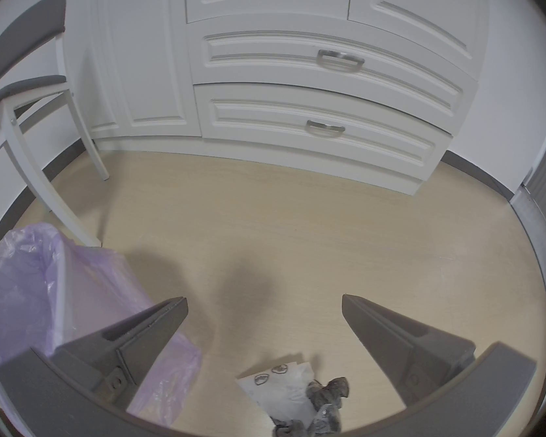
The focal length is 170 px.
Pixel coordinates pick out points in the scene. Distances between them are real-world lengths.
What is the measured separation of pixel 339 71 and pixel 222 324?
589mm

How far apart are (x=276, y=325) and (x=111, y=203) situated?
0.601 metres

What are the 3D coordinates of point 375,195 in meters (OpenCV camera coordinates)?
(0.341, -0.075, 0.515)

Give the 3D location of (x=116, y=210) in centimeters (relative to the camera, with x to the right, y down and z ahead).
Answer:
(-47.6, -2.2, 39.5)

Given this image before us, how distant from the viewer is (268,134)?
0.482 meters

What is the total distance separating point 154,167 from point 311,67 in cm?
61.7

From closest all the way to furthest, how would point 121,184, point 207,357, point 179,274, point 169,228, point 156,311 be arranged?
point 156,311 → point 207,357 → point 179,274 → point 169,228 → point 121,184

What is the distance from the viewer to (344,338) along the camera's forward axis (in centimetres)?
25.6

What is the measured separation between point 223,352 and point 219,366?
0.026 m

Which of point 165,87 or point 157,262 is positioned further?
point 165,87

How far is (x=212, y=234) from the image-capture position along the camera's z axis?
1.244ft

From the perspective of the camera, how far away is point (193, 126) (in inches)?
19.64

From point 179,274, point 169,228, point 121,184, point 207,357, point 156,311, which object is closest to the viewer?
point 156,311

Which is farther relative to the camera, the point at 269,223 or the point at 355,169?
the point at 355,169

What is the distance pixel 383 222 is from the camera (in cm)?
44.1

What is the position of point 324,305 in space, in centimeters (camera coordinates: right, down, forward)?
(10.0, 16.4, 29.6)

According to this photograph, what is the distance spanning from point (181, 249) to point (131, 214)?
0.222 metres

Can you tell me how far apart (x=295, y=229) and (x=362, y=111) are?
0.356 meters

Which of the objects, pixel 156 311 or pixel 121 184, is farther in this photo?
pixel 121 184

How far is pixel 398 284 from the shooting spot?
325 mm

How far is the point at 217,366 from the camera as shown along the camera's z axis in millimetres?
215

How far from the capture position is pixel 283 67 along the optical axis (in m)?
0.326

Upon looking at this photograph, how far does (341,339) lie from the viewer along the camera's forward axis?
0.256 meters
